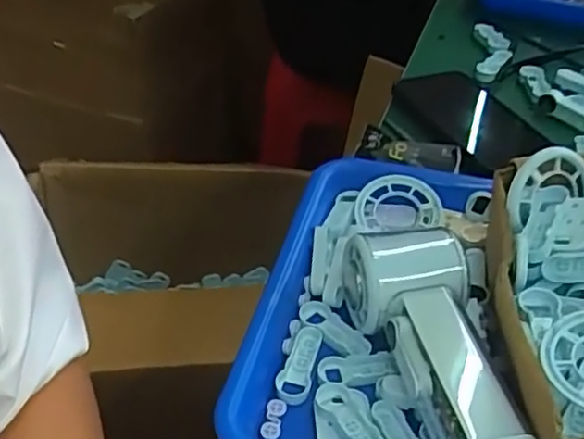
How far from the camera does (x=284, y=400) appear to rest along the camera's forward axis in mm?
349

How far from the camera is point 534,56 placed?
0.620 meters

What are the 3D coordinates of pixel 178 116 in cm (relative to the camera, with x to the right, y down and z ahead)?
(-23.5, -20.6, 137.0)

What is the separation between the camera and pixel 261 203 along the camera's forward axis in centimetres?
85.6

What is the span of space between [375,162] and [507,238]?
140 millimetres

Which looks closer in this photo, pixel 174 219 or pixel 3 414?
pixel 3 414

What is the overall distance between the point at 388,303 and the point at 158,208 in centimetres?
54.7

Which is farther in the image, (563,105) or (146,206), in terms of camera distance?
(146,206)

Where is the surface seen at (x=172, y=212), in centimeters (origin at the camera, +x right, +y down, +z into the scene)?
(-15.7, -0.7, 85.9)

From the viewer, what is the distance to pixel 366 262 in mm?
367

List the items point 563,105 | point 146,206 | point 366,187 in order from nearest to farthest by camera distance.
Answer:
point 366,187, point 563,105, point 146,206

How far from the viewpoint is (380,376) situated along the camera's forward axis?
13.90 inches

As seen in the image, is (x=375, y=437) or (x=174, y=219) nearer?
(x=375, y=437)

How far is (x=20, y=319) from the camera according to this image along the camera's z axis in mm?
262

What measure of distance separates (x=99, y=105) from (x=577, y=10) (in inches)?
30.92

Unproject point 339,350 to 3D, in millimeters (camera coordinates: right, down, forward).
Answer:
(27, 76, 374)

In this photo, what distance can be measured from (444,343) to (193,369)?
0.998ft

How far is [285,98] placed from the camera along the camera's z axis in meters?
1.155

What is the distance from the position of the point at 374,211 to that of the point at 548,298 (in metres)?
0.158

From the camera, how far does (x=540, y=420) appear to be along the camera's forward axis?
276mm

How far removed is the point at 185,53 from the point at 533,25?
741mm

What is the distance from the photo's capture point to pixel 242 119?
1.264 metres

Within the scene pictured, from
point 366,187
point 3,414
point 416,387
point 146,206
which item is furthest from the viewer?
point 146,206
